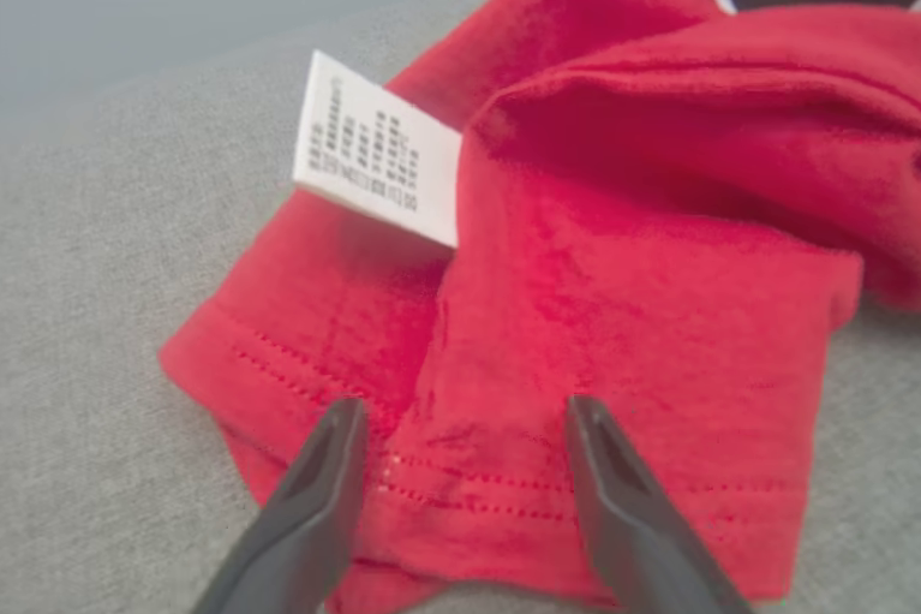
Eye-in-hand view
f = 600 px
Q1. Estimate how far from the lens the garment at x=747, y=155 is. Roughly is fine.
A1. 104 millimeters.

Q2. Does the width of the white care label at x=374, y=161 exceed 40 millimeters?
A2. Nope.

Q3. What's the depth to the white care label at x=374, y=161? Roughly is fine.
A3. 98 millimeters.

